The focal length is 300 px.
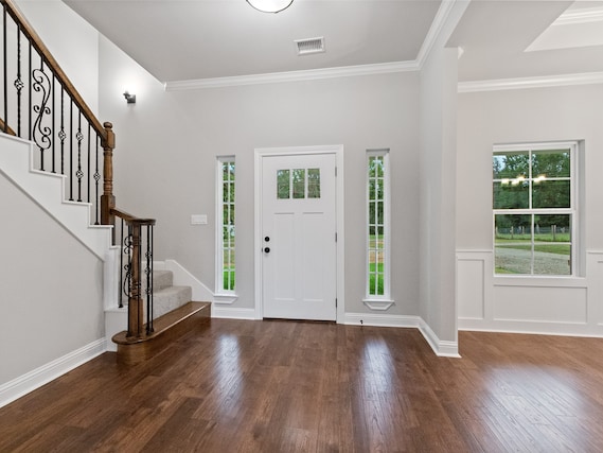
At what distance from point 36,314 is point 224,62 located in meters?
3.03

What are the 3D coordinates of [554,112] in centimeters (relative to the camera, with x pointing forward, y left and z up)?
(339, -275, 123)

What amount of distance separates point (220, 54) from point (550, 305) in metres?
4.51

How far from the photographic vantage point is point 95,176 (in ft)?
9.32

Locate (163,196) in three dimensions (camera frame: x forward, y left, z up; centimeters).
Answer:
(389, 183, 39)

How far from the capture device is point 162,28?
279cm

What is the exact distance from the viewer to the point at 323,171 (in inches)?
144

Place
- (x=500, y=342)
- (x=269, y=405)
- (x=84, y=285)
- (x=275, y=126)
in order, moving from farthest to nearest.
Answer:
(x=275, y=126) → (x=500, y=342) → (x=84, y=285) → (x=269, y=405)

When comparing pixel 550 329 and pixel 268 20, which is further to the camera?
pixel 550 329

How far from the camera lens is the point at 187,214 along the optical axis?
3859 millimetres

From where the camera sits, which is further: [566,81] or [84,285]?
[566,81]

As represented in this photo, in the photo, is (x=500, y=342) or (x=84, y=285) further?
(x=500, y=342)

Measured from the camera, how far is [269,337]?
3116 millimetres

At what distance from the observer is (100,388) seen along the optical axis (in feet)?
6.76

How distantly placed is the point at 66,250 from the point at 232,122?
92.0 inches

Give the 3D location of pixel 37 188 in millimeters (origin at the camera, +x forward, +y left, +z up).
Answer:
(2066, 1896, 273)

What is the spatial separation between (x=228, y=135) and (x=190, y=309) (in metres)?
2.19

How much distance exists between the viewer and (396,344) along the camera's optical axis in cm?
300

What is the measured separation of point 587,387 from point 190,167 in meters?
4.31

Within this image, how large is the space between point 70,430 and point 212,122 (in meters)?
3.31

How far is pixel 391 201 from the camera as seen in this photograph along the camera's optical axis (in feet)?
11.7

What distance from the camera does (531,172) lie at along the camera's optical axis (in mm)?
3491

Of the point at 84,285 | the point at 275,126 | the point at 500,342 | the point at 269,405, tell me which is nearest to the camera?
the point at 269,405
